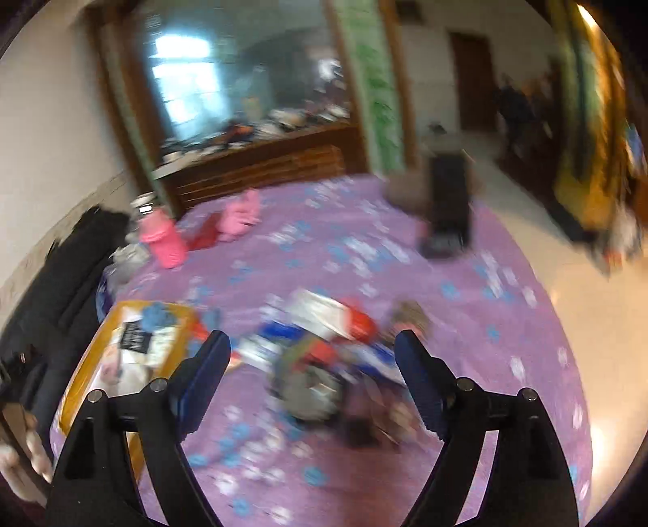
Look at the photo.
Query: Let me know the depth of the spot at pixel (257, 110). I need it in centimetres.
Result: 114.9 cm
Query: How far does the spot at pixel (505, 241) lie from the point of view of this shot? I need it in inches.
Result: 14.1 in
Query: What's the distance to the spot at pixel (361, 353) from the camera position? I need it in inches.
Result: 8.9 in
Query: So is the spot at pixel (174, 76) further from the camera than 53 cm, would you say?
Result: yes
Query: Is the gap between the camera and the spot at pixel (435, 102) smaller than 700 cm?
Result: yes
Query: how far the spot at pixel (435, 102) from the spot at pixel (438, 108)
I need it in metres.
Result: 0.117 m
